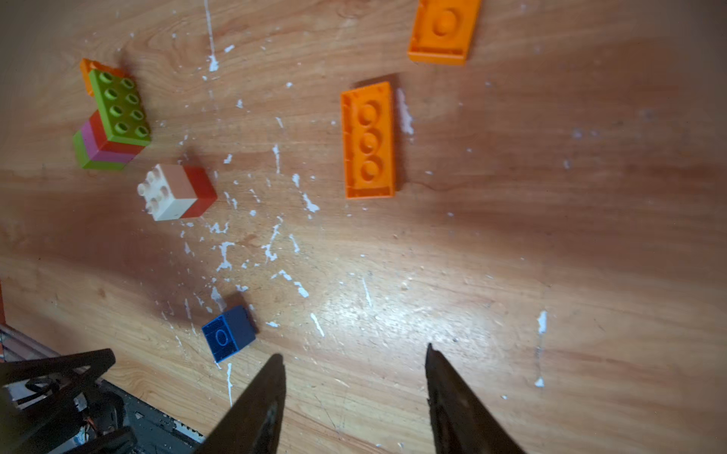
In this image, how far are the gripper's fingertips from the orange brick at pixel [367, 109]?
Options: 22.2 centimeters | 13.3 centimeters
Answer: 13.3 centimeters
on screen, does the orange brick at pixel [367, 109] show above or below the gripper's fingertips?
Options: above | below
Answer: above
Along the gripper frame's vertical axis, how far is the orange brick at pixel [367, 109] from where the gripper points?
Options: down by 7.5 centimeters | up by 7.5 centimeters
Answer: up by 7.5 centimeters
